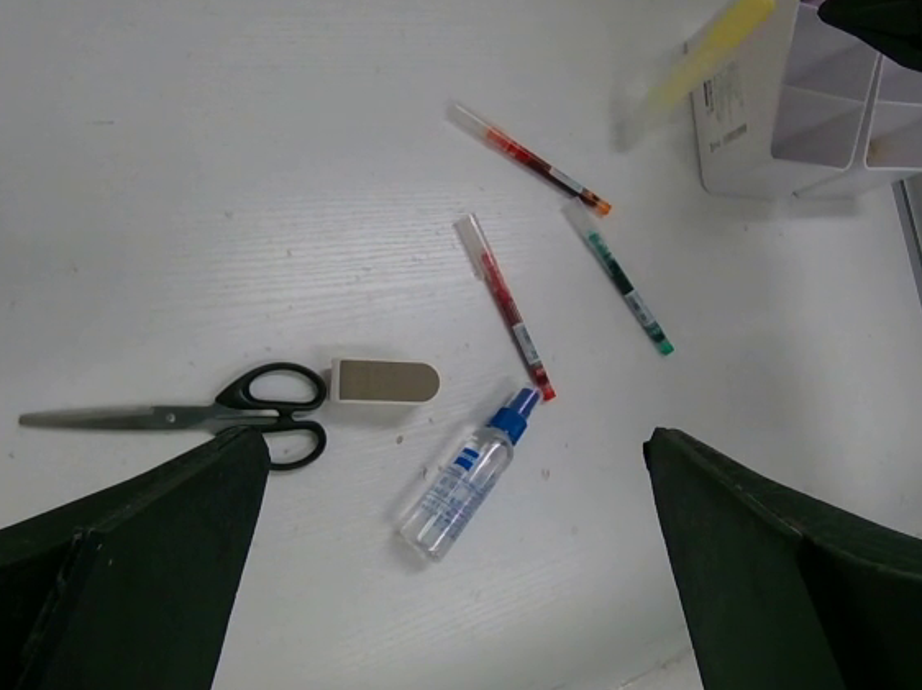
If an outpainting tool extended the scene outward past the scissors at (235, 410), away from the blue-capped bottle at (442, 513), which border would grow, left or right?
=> left
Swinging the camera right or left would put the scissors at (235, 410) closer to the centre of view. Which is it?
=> left
